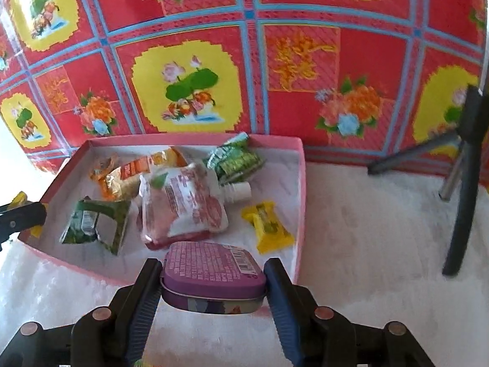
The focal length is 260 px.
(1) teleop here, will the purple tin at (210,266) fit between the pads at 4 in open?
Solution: yes
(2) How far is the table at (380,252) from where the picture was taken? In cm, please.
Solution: 18.2 cm from the camera.
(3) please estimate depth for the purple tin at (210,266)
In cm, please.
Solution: I'd say 11.0 cm.
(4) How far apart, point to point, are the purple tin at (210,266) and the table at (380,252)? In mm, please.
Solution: About 162 mm apart.
